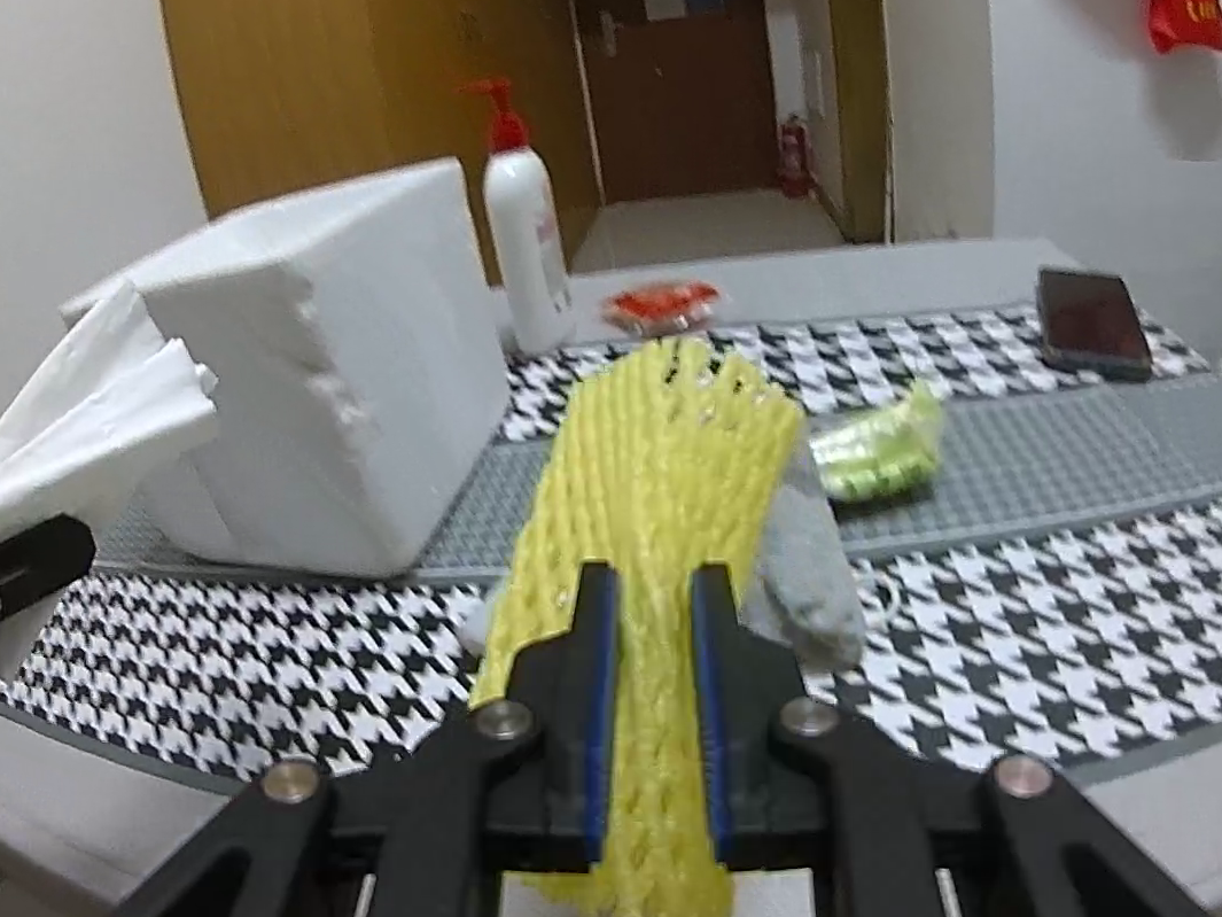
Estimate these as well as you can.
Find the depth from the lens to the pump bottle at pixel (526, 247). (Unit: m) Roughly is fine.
0.47
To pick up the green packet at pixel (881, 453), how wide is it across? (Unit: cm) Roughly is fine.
4
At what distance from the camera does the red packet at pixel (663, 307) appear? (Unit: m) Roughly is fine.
0.50
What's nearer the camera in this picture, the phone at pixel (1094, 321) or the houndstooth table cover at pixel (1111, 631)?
houndstooth table cover
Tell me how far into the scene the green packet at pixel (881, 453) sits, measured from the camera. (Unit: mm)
306
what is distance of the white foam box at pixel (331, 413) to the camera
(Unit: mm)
266
